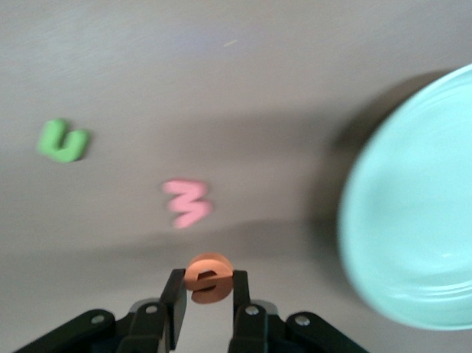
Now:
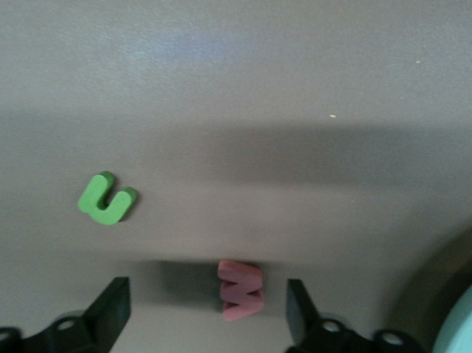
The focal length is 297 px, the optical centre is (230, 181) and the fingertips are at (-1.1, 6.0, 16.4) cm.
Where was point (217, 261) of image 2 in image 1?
[162, 181]
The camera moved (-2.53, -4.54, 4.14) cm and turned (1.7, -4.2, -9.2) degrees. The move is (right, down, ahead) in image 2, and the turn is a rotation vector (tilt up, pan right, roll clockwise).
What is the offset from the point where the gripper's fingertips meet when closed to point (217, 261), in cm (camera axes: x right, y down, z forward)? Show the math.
Same point in image 1: (162, 181)
Lens distortion: small
Corrected for the turn = (162, 181) rotated by (-1.7, 4.2, 9.2) degrees = (185, 181)
Disparity in y = 181 - 261 = -80 px
Pixels from centre = 181 - 181 = 0 px
Depth = (focal length × move down - pixels from centre × move ahead) / disparity = (297 × (-4.54) - 0 × 4.14) / (-80) = (-1348.38 - 0) / (-80) = -1348.38 / (-80) = 16.9 cm
Right of the camera = (x - centre x) × depth / focal length = (217 - 230) × 16.9 / 297 = -0.7 cm
Down from the camera = (y - centre y) × depth / focal length = (261 - 181) × 16.9 / 297 = 4.6 cm
From the fingertips = (right, down, depth) - fingertips = (-0.7, 4.6, 16.9) - (-1.1, 6.0, 16.4) = (0.4, -1.4, 0.5) cm
If I closed now, would that point be between the fingertips? maybe
